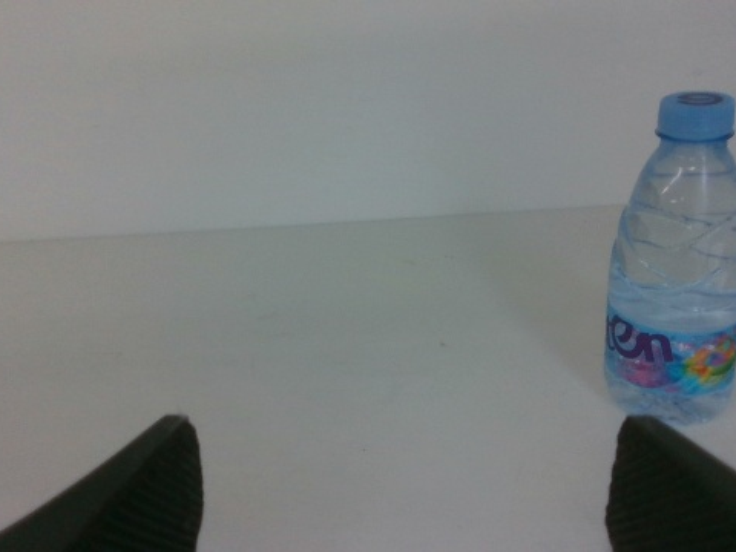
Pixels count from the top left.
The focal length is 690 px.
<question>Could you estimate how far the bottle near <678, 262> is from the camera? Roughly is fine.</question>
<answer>32 centimetres.</answer>
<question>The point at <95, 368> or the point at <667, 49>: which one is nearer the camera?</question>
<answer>The point at <95, 368>.</answer>
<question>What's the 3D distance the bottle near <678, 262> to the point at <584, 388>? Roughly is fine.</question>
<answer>10 centimetres.</answer>
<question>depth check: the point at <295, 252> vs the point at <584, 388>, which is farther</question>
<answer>The point at <295, 252>.</answer>
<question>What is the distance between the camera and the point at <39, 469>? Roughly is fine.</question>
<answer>37 centimetres.</answer>
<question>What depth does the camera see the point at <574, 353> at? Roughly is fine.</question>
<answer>42 centimetres.</answer>
